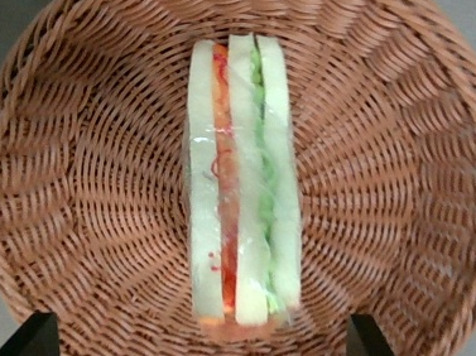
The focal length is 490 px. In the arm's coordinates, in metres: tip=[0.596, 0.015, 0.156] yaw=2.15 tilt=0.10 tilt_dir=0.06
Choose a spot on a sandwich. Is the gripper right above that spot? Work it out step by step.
Sandwich: at (241, 189)
Spot straight below the gripper: (217, 272)
Gap right in the picture ≈ 0.009 m
Gap up in the picture ≈ 0.026 m
Picture right, in the arm's axes = (cos(yaw), sin(yaw)) = (cos(2.15), sin(2.15)) = (-0.547, 0.837)
Picture up, in the arm's axes = (-sin(yaw), cos(yaw)) = (-0.837, -0.547)
Move = gap right * picture right + gap up * picture up = 0.009 * (-0.547, 0.837) + 0.026 * (-0.837, -0.547) = (-0.027, -0.007) m
Goal = tip + move = (0.596, 0.015) + (-0.027, -0.007) = (0.569, 0.008) m
Length of the move = sqrt((-0.027)^2 + (-0.007)^2) = 0.028 m
Lined up (within 0.02 m)? 0.028 >= 0.02, so no
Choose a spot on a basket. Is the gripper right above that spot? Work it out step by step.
Basket: at (76, 145)
Spot straight below the gripper: (217, 272)
Gap right in the picture ≈ -0.098 m
Gap up in the picture ≈ 0.027 m
Picture right, in the arm's axes = (cos(yaw), sin(yaw)) = (cos(2.15), sin(2.15)) = (-0.547, 0.837)
Picture up, in the arm's axes = (-sin(yaw), cos(yaw)) = (-0.837, -0.547)
Move = gap right * picture right + gap up * picture up = -0.098 * (-0.547, 0.837) + 0.027 * (-0.837, -0.547) = (0.031, -0.097) m
Goal = tip + move = (0.596, 0.015) + (0.031, -0.097) = (0.627, -0.082) m
Length of the move = sqrt(0.031^2 + (-0.097)^2) = 0.102 m
Lined up (within 0.02 m)? 0.102 >= 0.02, so no
